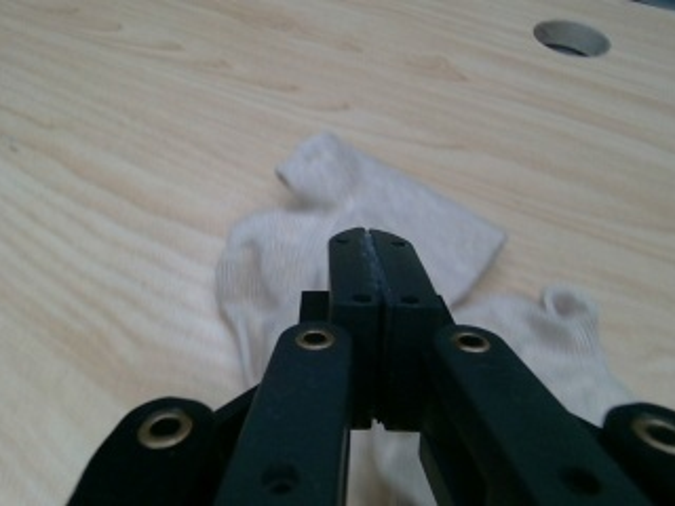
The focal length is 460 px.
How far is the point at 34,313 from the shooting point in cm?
16.2

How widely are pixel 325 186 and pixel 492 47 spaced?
180mm

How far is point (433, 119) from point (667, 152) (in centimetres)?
12.0

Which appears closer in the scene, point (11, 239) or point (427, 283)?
point (427, 283)

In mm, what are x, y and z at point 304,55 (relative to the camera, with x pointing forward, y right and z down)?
(277, -20, -120)

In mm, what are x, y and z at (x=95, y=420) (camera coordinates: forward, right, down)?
(140, -75, 52)

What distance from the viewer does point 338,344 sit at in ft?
0.23

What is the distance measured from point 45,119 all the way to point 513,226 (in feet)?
0.77

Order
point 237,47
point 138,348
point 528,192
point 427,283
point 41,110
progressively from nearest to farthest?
point 427,283, point 138,348, point 528,192, point 41,110, point 237,47

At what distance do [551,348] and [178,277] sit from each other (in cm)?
13.3

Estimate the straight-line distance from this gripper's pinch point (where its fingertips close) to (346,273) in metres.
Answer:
0.02

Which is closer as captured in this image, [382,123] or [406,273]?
[406,273]

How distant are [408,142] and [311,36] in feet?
0.38

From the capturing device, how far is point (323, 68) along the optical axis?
269 millimetres

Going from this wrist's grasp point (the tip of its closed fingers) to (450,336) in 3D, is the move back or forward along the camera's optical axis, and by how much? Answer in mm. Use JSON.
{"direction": "back", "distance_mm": 39}

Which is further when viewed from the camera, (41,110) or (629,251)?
(41,110)

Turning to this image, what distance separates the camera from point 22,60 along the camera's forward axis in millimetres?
265

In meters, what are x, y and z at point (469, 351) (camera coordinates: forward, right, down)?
(0.071, 0.020, 0.015)

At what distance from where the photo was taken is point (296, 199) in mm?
196

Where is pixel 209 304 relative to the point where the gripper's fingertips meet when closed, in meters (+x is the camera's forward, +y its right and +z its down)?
(0.055, -0.053, 0.013)

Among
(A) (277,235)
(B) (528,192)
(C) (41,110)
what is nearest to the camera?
(A) (277,235)

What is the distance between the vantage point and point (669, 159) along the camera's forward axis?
0.23 m

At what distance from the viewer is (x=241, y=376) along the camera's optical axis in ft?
0.50

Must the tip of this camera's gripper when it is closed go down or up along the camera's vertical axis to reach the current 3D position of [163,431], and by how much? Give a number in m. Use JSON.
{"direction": "down", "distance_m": 0.017}

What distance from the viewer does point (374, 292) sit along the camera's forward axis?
0.08m

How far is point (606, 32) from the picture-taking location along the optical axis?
12.40 inches

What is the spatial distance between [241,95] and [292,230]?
11.0cm
